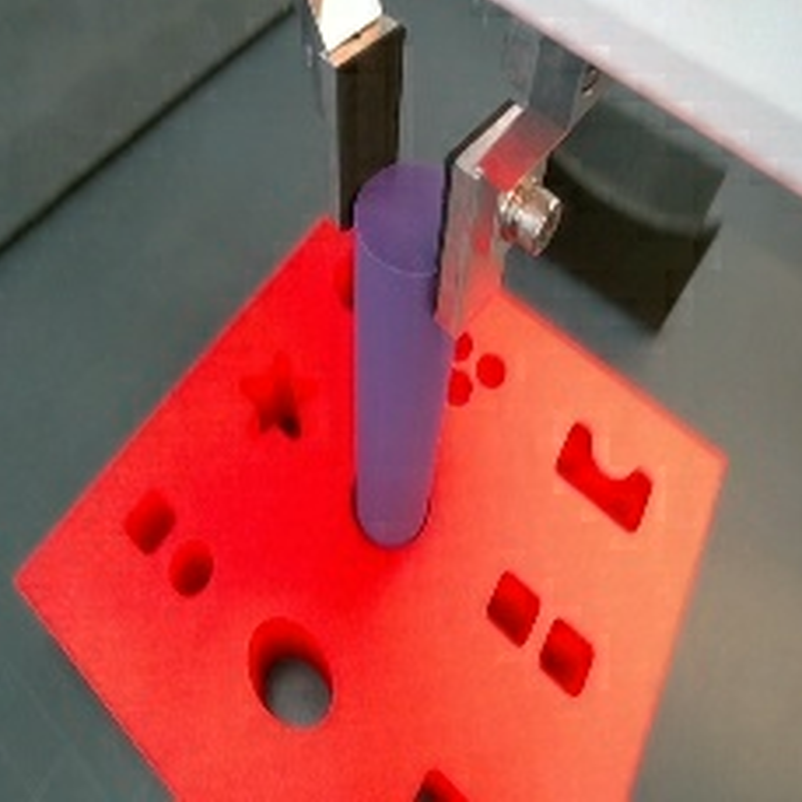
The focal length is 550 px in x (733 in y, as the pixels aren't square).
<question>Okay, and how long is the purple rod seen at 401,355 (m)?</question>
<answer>0.123 metres.</answer>
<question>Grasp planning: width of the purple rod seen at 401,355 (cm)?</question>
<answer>2.7 centimetres.</answer>
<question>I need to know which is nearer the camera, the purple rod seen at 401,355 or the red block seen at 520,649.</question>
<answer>The purple rod.</answer>
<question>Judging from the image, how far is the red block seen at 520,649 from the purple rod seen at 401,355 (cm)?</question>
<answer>11.9 centimetres.</answer>
